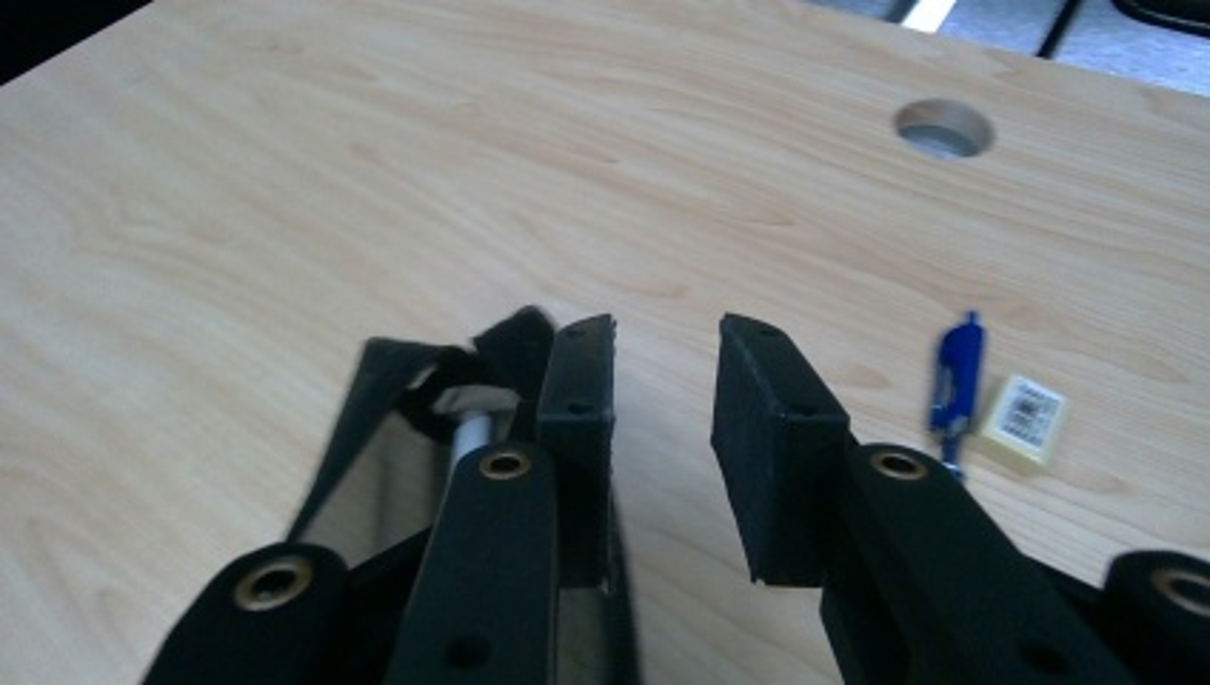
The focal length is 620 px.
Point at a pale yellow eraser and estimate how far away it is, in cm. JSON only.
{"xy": [1028, 423], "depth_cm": 21.9}
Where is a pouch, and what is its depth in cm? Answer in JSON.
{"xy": [415, 429], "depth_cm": 23.4}
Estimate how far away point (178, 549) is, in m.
0.23
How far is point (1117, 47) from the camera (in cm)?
122.0
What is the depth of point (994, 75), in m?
0.35
